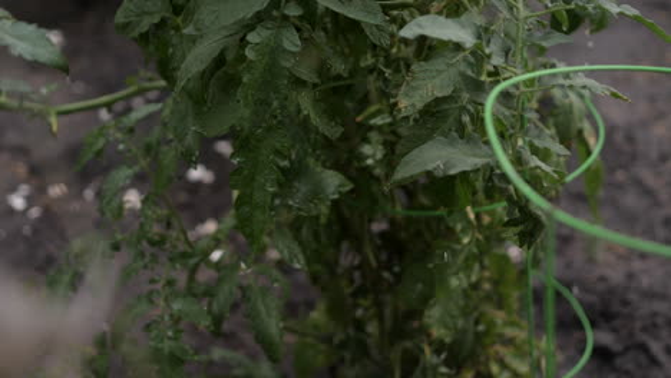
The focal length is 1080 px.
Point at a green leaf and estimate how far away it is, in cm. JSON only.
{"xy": [255, 186], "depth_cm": 115.3}
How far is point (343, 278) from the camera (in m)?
1.679
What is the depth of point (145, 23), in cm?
128.7
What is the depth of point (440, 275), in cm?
148.0
